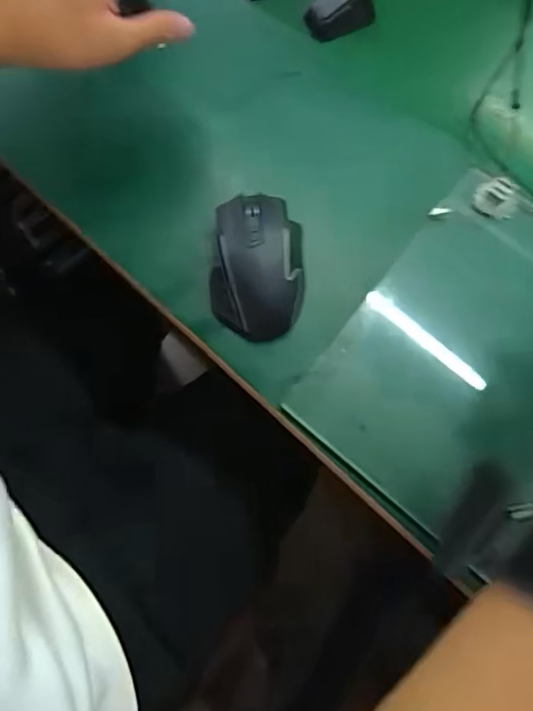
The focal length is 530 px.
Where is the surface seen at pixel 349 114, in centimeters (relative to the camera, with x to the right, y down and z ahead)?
(8.4, -24.5, 50.2)

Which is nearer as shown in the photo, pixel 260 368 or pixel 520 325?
pixel 260 368

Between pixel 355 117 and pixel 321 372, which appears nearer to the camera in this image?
pixel 321 372

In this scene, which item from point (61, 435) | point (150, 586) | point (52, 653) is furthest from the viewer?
point (61, 435)

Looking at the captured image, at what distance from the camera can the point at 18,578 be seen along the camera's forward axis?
15.83 inches

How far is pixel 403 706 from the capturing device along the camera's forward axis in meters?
0.307

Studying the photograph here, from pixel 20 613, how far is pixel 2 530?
0.177ft

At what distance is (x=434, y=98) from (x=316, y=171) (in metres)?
0.143

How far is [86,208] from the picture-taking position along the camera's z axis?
491mm

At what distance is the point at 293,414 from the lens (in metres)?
0.411

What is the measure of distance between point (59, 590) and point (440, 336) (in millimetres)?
403

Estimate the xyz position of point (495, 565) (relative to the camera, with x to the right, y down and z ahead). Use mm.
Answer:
(122, 108, 307)

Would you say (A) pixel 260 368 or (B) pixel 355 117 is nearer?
(A) pixel 260 368

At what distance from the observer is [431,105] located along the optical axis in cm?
49.9

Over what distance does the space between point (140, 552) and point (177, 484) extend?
0.071 meters

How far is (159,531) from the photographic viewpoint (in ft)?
1.715

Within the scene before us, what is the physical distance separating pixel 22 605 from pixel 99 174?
13.49 inches

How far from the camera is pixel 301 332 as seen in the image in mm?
435

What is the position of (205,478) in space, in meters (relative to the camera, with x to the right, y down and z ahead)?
(-0.062, 0.118, 0.562)

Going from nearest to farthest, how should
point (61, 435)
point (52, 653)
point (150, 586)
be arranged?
point (52, 653), point (150, 586), point (61, 435)

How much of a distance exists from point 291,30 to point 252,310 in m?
0.318

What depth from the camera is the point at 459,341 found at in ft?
1.787

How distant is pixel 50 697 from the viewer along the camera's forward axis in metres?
0.367
